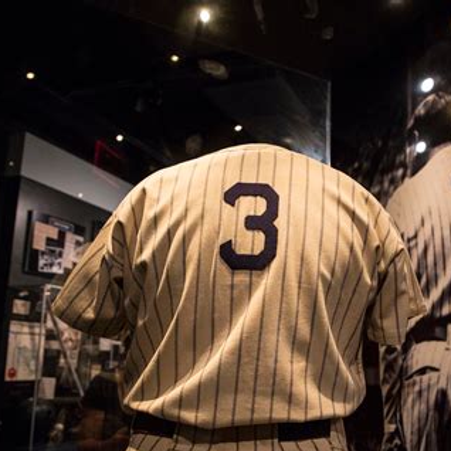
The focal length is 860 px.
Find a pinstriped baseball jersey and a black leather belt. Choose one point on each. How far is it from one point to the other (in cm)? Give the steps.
Pinstriped baseball jersey: at (244, 290), depth ≈ 179.9 cm
Black leather belt: at (238, 430), depth ≈ 175.9 cm
Difference in the image plane ≈ 28.7 cm
Depth difference = 179.9 - 175.9 = 4.0 cm
Total distance = √(difference in the image plane² + depth difference²) = √(28.7² + 4.0²) = 29.0 cm
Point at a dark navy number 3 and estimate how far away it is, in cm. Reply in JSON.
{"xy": [254, 226], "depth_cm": 183.3}
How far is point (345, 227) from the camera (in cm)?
189.0
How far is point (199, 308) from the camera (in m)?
1.79
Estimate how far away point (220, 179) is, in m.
1.89
